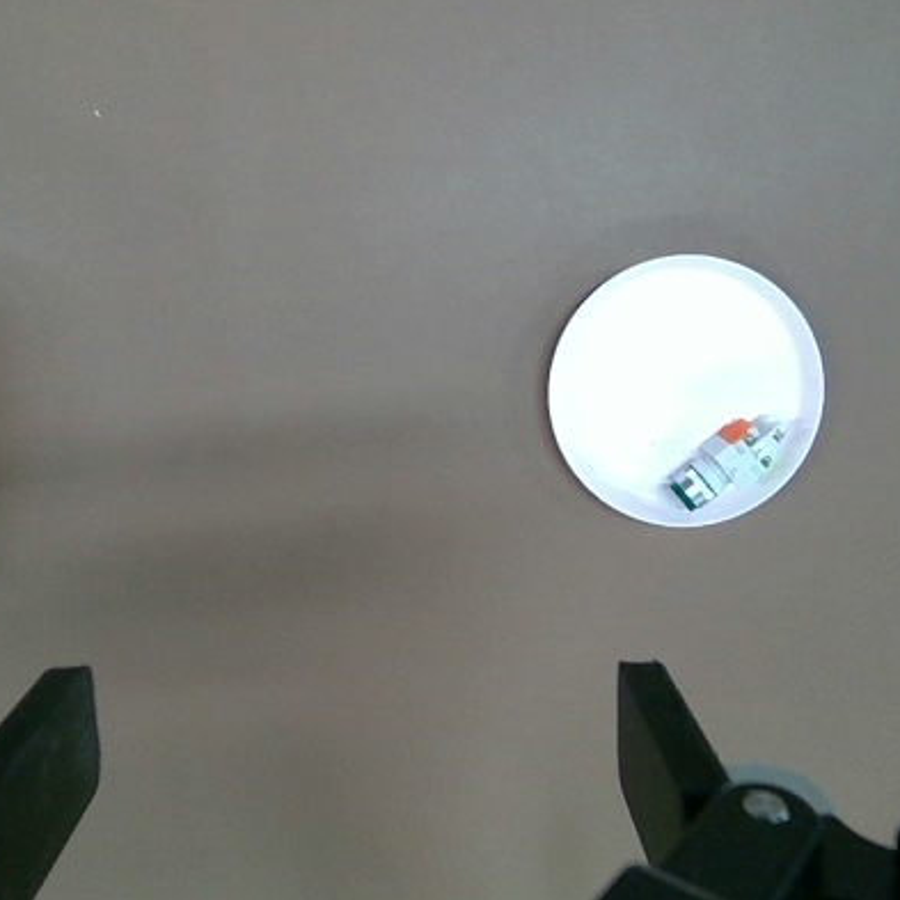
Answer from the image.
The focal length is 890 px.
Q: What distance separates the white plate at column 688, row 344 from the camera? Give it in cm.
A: Its depth is about 60.4 cm.
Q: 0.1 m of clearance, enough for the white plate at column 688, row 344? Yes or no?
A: No
